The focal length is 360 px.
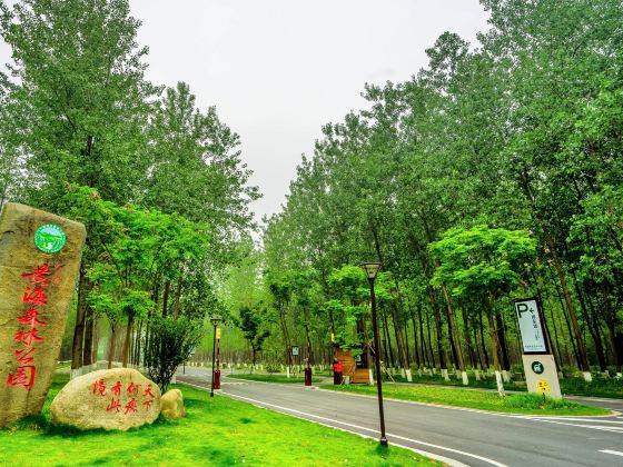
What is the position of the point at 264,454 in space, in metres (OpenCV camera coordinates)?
(-0.89, 4.07, 6.60)

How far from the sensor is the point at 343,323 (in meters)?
30.7

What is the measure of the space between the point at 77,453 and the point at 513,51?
1169 inches

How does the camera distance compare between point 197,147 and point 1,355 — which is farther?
point 197,147

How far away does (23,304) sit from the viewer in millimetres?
7562

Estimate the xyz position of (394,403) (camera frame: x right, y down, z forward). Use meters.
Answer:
(3.66, 7.68, 16.85)

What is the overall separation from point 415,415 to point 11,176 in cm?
2493

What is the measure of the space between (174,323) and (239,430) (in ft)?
16.9

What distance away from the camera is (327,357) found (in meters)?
55.7

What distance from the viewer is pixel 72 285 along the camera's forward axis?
8.51m

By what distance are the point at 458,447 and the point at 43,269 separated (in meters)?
10.6

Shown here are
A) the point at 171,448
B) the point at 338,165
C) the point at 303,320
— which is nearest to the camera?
the point at 171,448

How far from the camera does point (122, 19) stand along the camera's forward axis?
1945 cm

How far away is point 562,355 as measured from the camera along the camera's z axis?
49.8 metres

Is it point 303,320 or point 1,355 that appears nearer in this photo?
point 1,355

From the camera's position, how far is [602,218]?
54.2ft

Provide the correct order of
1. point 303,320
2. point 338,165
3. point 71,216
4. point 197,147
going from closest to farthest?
point 71,216 → point 197,147 → point 338,165 → point 303,320

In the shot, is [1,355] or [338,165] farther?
[338,165]

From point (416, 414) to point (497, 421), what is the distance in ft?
8.67

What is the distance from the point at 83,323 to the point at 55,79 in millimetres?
12212

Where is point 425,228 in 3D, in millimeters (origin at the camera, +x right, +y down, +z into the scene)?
(8120, -363, 27291)

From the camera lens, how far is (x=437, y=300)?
29.5 metres

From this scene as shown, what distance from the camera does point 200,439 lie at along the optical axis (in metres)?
7.34
